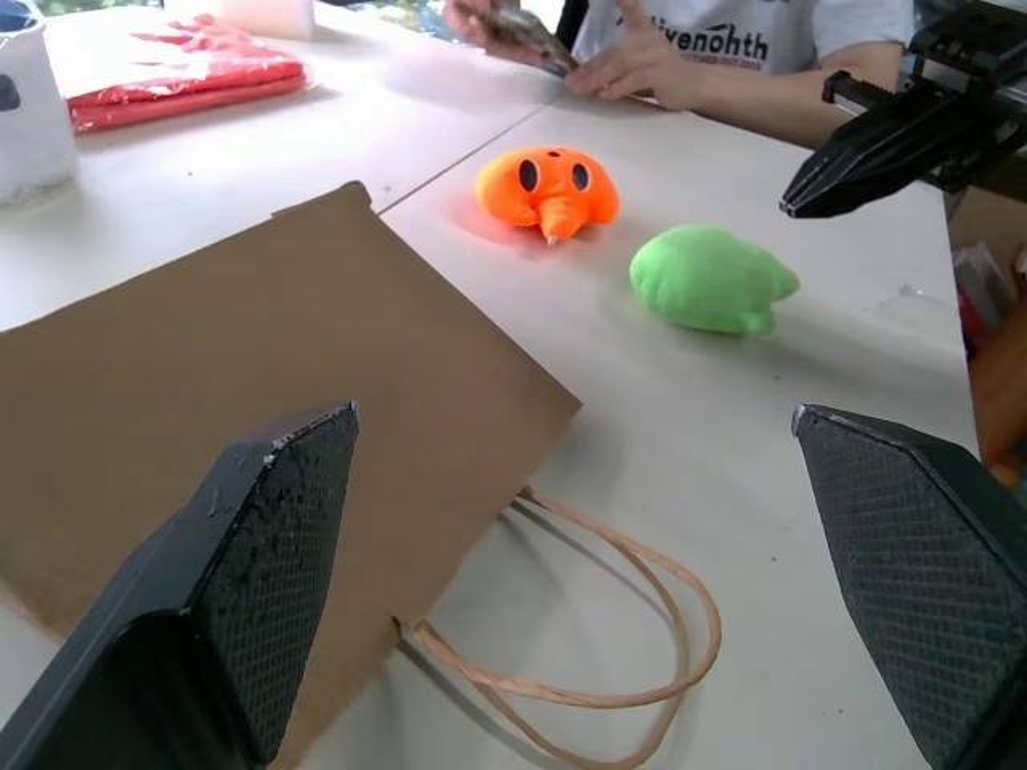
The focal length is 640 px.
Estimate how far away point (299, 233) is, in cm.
26.3
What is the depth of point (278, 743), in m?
0.069
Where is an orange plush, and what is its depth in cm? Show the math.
Location: (546, 191)
Endpoints: (477, 194), (618, 194)
Span in pixels = 618 - 477 = 141 px
Physical span ≈ 10.0 cm
Distance = focal length × physical span / span in pixels = 640 × 10.0 / 141 = 45.4 cm
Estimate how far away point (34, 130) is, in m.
0.365
